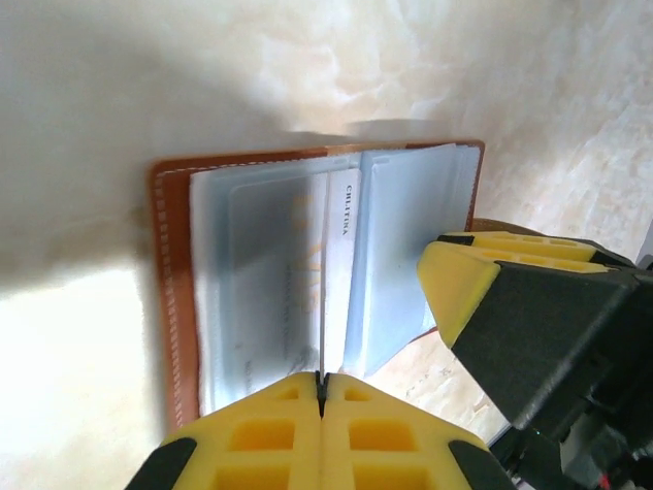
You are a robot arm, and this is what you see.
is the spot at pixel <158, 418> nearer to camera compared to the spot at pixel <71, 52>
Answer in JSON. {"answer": false}
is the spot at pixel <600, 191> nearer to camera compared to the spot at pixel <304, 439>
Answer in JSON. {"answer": false}
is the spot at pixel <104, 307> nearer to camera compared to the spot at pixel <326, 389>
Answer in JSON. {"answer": false}
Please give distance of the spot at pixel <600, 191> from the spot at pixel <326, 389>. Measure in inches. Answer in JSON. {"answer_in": 14.2}
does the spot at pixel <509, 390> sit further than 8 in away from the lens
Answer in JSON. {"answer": false}
